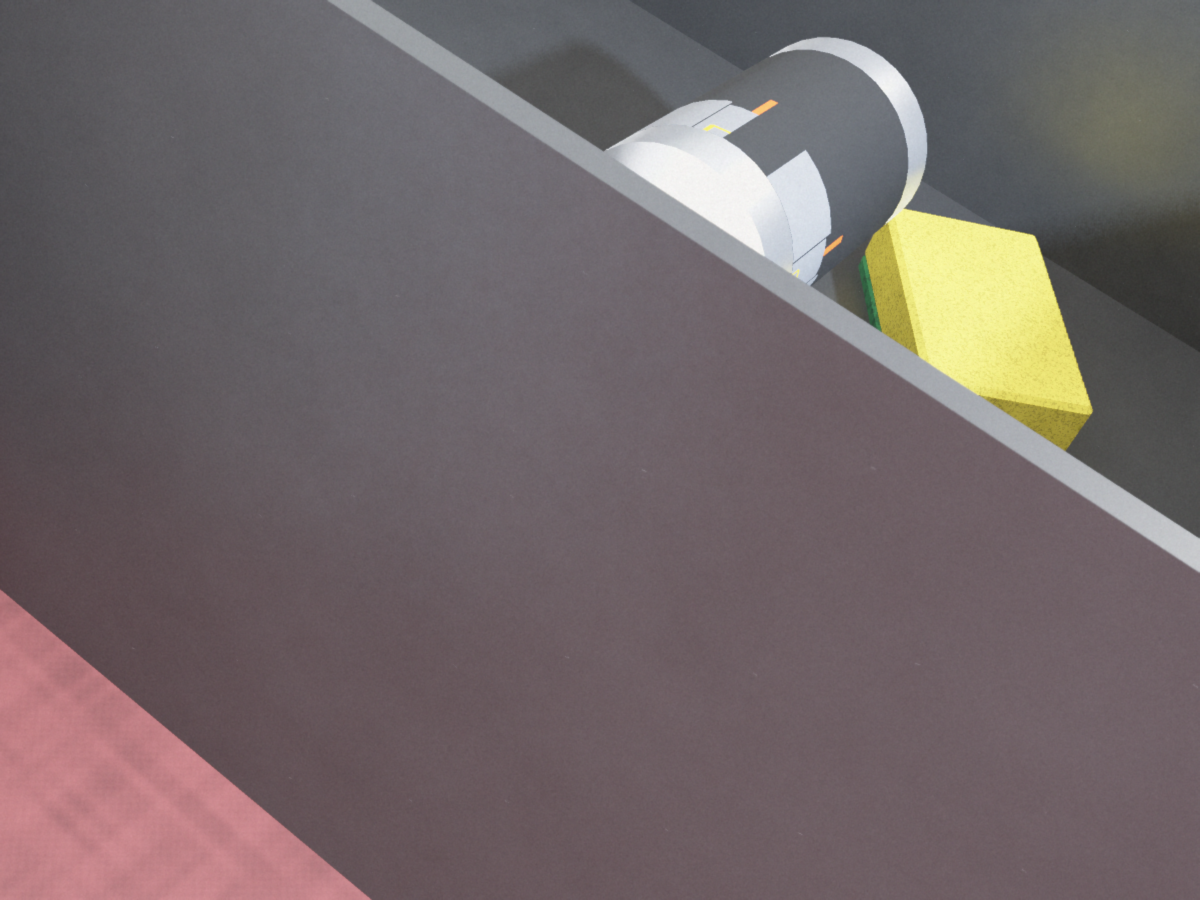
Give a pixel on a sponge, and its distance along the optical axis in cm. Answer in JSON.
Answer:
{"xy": [978, 316], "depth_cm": 54.4}

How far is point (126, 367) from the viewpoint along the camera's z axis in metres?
0.321

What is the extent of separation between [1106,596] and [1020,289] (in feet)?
1.212

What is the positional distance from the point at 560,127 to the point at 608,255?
20 mm

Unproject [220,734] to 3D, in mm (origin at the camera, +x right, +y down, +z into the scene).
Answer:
(-92, 69, 380)

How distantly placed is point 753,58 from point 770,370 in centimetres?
47.0

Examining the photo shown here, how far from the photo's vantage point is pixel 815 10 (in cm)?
63.8

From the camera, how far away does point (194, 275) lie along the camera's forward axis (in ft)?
0.955

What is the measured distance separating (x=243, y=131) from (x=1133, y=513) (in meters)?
0.154

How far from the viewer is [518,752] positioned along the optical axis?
0.310 meters

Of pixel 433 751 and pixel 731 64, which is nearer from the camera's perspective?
pixel 433 751

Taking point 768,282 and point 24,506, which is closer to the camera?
point 768,282

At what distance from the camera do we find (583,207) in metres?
0.228

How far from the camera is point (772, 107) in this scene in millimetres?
449

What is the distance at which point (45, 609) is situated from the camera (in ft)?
1.313

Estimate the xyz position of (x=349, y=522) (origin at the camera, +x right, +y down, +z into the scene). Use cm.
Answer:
(-4.8, 1.4, 30.3)

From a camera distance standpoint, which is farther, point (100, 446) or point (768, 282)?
point (100, 446)

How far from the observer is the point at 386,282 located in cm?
26.1
